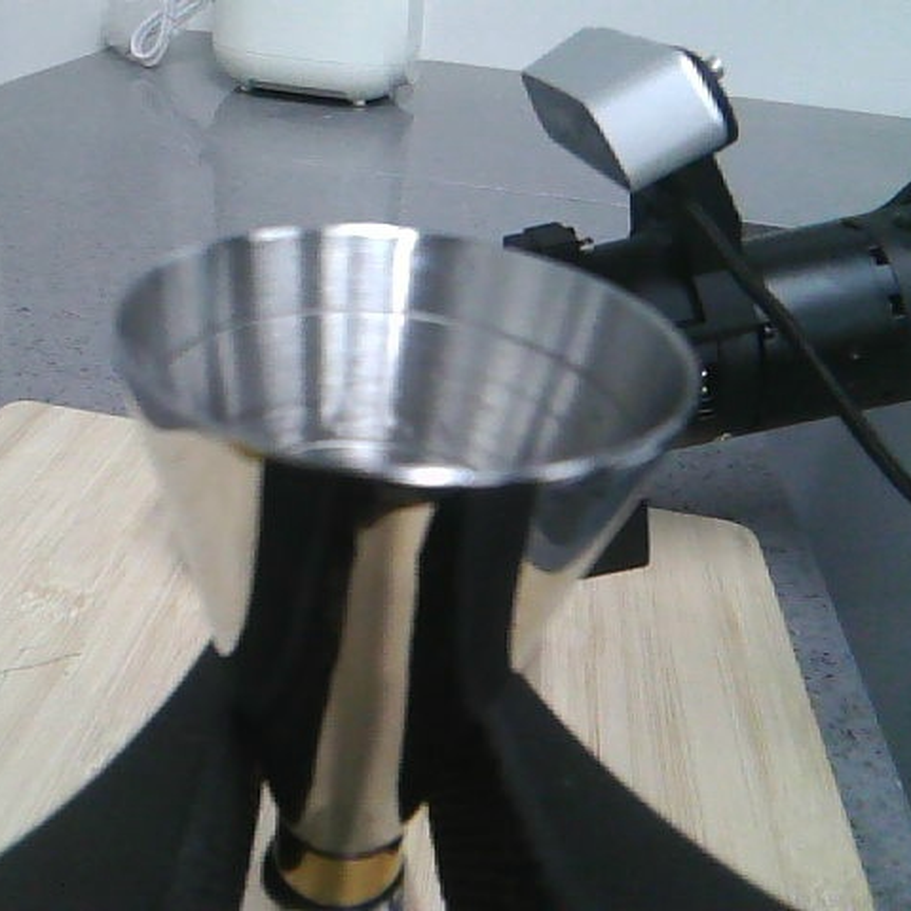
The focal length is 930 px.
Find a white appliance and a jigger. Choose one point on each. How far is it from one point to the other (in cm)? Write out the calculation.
White appliance: pixel (338, 48), depth ≈ 90.8 cm
Jigger: pixel (410, 426), depth ≈ 9.9 cm
Difference in the image plane ≈ 35.8 cm
Depth difference = 90.8 − 9.9 = 80.9 cm
Total distance = √(difference in the image plane² + depth difference²) = √(35.8² + 80.9²) = 88.5 cm
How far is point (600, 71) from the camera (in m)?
0.227
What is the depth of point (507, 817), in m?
0.078
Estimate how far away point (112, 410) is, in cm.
39.7
